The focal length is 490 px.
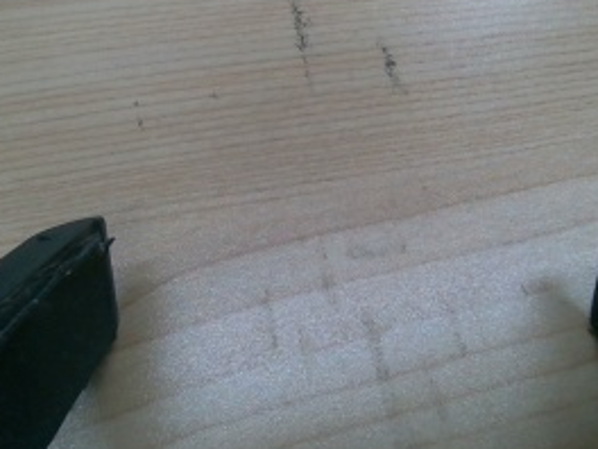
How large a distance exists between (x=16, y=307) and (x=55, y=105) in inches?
2.99

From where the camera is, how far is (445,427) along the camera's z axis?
3.54 inches

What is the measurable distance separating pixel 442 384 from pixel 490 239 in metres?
0.033

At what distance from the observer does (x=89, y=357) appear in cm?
7.8

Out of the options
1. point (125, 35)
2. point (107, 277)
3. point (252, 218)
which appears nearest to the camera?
point (107, 277)

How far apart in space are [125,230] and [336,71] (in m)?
0.064

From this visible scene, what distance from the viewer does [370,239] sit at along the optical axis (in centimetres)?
10.5

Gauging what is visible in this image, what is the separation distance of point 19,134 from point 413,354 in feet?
0.340

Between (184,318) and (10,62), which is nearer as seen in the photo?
(184,318)

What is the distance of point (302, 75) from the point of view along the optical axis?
0.406ft

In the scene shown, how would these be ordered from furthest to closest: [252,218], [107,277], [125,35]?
[125,35] → [252,218] → [107,277]

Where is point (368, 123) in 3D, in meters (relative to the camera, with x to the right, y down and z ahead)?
(0.017, -0.024, 0.118)

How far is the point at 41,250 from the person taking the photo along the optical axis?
0.072 m

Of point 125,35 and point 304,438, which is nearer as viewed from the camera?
point 304,438

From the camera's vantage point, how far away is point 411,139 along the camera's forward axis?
115 mm

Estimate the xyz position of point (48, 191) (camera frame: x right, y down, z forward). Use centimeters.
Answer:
(-5.7, -0.8, 11.1)

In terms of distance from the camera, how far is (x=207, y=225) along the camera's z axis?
107 millimetres

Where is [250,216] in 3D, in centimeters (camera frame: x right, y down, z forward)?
(-1.1, -0.2, 10.8)

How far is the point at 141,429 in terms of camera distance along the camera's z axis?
0.091 metres

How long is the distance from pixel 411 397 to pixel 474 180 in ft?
0.164

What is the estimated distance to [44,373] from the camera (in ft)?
0.219

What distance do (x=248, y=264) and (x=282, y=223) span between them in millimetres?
12

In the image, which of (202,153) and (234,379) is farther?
(202,153)
